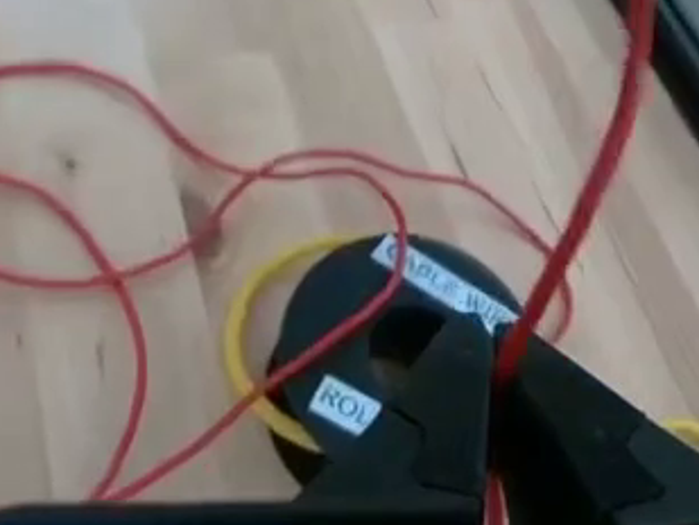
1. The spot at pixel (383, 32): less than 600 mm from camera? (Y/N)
Y
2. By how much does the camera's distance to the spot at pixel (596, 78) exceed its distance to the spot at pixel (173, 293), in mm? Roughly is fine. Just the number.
103
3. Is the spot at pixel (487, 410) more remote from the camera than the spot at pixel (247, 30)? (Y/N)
N
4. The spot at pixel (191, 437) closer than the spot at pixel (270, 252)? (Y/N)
Y
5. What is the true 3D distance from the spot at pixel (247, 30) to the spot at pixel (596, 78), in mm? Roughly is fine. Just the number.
154
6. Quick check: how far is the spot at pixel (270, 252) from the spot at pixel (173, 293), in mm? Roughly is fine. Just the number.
31
